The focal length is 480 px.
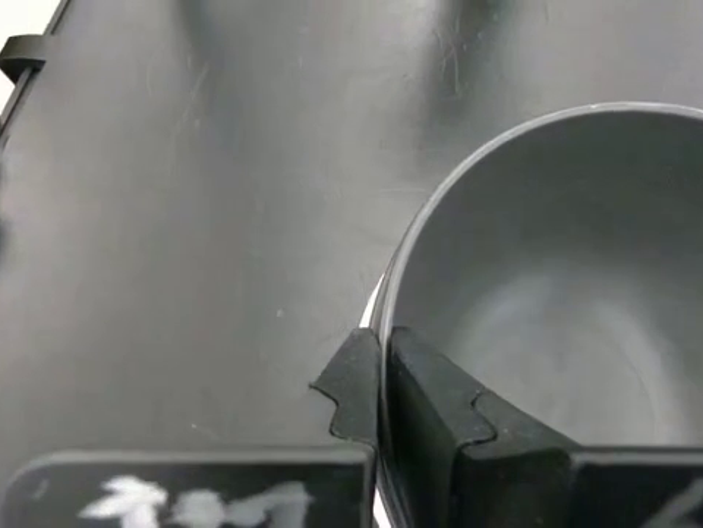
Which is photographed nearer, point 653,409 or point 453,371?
point 453,371

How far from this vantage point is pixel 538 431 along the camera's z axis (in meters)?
0.06

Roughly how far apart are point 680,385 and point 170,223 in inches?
10.62

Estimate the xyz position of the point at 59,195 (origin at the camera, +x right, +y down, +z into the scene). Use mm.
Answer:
(-192, -45, 305)

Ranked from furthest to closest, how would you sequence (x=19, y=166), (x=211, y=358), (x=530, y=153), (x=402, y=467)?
(x=19, y=166)
(x=211, y=358)
(x=530, y=153)
(x=402, y=467)

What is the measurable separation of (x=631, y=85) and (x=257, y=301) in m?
0.30

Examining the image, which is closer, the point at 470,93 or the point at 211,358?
the point at 211,358

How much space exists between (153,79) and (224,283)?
175mm

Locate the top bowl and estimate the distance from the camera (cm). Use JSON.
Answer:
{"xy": [626, 294], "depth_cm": 15.0}

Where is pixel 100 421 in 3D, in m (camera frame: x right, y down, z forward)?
(-0.135, 0.084, 0.249)

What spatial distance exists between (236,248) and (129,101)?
146 millimetres

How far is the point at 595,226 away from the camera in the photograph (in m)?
0.14

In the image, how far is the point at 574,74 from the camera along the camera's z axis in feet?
1.15

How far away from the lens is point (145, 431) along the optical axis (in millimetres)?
247

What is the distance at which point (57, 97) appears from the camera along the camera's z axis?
0.34 meters

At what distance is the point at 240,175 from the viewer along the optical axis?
0.31 meters

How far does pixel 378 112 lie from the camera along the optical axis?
33.5cm

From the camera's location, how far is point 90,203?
0.30m
